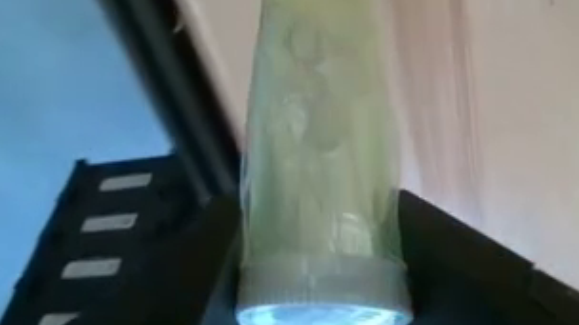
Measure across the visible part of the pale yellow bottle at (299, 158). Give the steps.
Physical span ≈ 2.4 cm
Edge pixels: (246, 158), (397, 158)
Span in the image = 397 − 246 = 151 px
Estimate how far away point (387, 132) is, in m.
0.10
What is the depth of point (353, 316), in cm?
8.8
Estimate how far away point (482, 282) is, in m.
0.07
